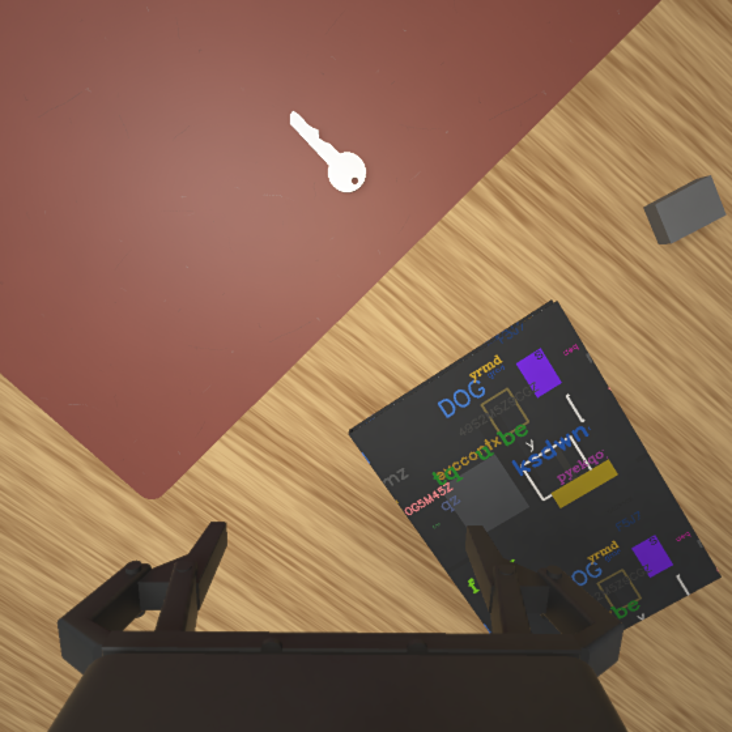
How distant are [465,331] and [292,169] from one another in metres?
0.132

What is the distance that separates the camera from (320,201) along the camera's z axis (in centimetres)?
27.3

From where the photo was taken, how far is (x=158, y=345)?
11.41 inches

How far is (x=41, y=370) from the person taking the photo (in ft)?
0.963

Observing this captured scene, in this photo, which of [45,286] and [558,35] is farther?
[45,286]

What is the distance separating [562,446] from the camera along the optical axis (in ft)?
0.951

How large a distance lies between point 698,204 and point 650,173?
0.030 m

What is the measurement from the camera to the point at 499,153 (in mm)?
267

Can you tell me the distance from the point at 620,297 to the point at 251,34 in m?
0.244

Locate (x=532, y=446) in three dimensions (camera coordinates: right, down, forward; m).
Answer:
(0.097, 0.047, 0.290)

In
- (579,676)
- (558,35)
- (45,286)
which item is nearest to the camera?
(579,676)

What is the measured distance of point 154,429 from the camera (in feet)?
0.985

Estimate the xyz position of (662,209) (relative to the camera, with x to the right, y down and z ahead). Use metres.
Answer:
(0.156, -0.082, 0.261)

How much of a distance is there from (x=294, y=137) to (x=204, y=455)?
19.1cm

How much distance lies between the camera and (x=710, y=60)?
0.258 meters

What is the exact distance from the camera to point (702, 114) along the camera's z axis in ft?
0.862

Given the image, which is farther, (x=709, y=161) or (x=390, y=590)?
(x=390, y=590)

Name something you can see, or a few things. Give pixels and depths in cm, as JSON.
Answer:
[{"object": "key", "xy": [336, 161], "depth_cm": 26.6}, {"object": "block", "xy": [685, 211], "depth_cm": 26.1}, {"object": "book", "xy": [536, 473], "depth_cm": 29.3}]
